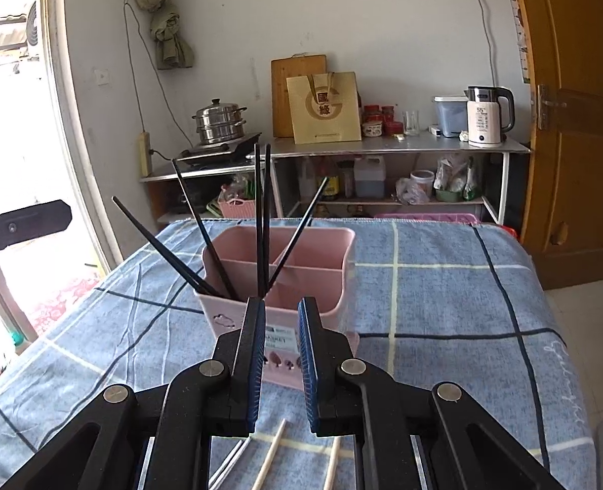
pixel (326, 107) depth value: 128 centimetres
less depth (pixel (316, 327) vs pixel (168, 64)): pixel (316, 327)
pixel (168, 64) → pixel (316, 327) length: 192 centimetres
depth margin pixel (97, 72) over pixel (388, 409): 102 centimetres
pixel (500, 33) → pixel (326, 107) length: 105 centimetres
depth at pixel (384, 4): 117 centimetres
